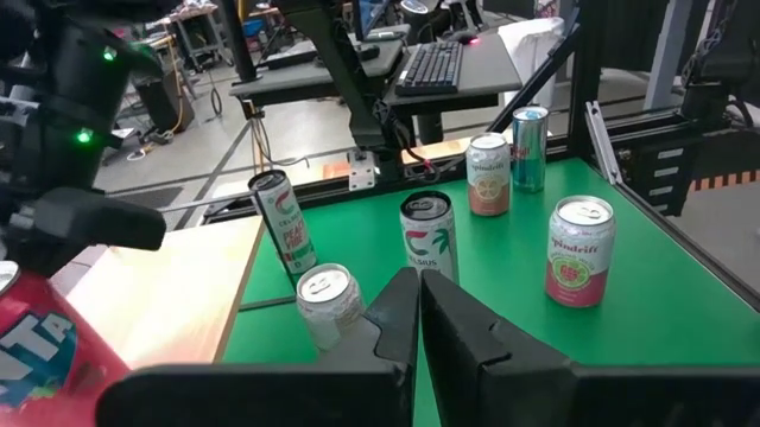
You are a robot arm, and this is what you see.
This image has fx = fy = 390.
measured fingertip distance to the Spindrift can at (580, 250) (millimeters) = 347
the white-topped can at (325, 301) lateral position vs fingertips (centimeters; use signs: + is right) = -6.6
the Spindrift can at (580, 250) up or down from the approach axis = down
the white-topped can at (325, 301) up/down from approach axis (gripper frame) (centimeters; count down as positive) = 14.6
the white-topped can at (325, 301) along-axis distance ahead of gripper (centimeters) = 22.0
